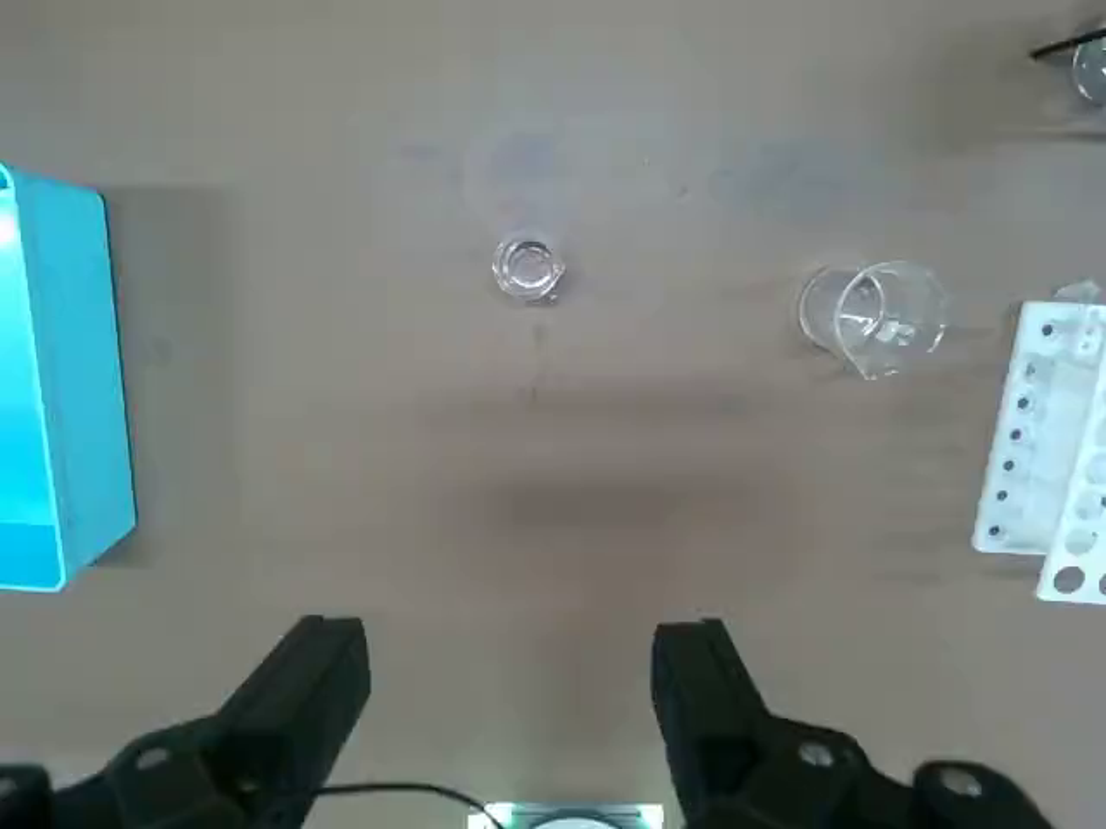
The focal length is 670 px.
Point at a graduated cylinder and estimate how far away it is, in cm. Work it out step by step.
Position in the image: (873, 318)
Opposite edges: (800, 329), (946, 313)
Size in the image = √((946 − 800)² + (329 − 313)²) = 147 px
True size ≈ 12.1 cm
Depth = focal length × true size ÷ size in the image = 670 × 12.1 ÷ 147 = 55.1 cm
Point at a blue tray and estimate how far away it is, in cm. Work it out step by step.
Position in the image: (64, 394)
Opposite edges: (68, 185), (68, 581)
Size in the image = 581 − 185 = 396 px
True size ≈ 31.6 cm
Depth = focal length × true size ÷ size in the image = 670 × 31.6 ÷ 396 = 53.5 cm
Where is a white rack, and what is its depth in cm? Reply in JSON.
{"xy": [1044, 475], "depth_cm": 55.1}
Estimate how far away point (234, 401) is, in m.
0.589
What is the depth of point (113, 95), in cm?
53.3
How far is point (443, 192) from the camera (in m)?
0.541
